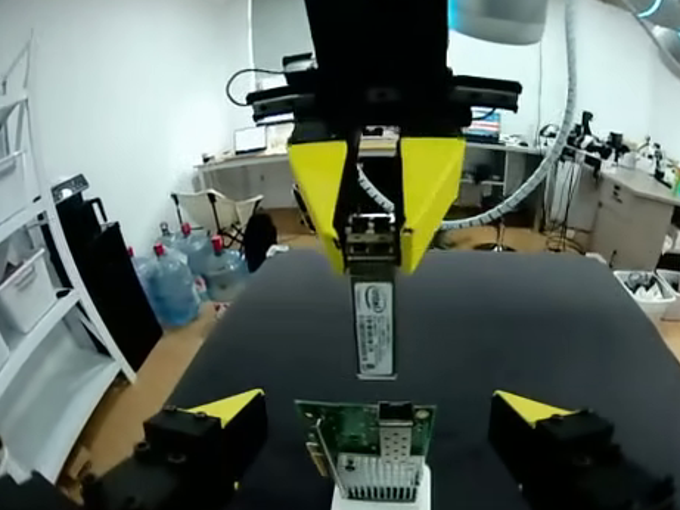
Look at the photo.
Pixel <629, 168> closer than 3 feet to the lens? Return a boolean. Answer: false
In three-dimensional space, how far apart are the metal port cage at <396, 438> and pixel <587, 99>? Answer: 10.9 feet
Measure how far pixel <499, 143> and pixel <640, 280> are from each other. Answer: 4.9 feet
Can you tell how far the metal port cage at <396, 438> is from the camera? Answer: 0.4 feet
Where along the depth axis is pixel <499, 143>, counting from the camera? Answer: 7.0 feet
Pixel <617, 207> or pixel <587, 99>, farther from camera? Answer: pixel <587, 99>
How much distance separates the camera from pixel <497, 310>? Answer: 1.3 feet
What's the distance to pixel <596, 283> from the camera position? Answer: 1.3 feet
